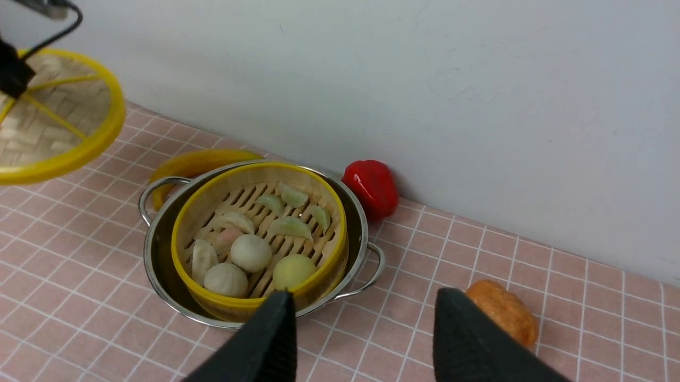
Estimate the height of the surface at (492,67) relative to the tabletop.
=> around 245 mm
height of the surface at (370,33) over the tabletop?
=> around 254 mm
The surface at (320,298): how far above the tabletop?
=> around 51 mm
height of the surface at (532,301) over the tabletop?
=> around 0 mm
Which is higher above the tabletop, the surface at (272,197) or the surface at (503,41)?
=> the surface at (503,41)
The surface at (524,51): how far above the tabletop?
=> around 273 mm
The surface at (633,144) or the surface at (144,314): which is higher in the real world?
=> the surface at (633,144)
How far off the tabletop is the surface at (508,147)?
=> around 141 mm
